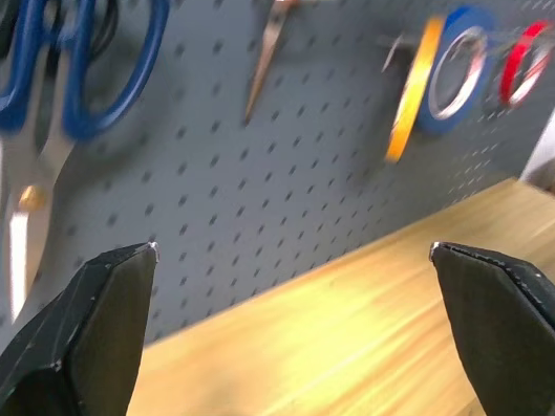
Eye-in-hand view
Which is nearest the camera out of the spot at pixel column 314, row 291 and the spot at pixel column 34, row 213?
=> the spot at pixel column 34, row 213
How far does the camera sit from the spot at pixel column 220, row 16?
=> 22.7 centimeters
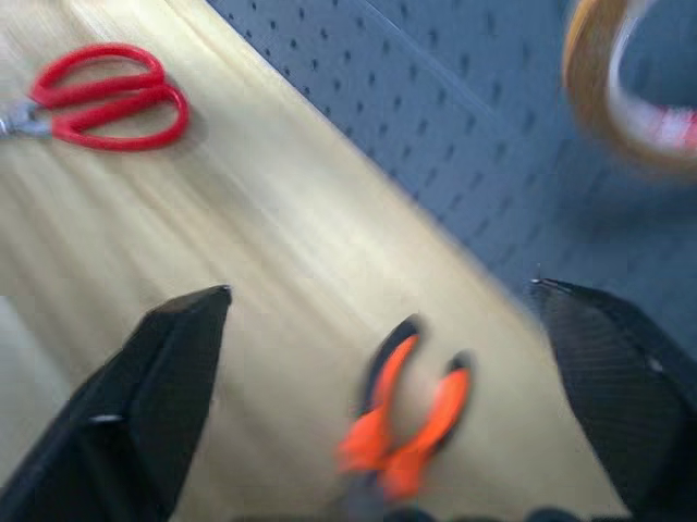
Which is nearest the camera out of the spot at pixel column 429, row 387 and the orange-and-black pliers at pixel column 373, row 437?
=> the orange-and-black pliers at pixel column 373, row 437
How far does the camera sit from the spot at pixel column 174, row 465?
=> 7.1 centimeters
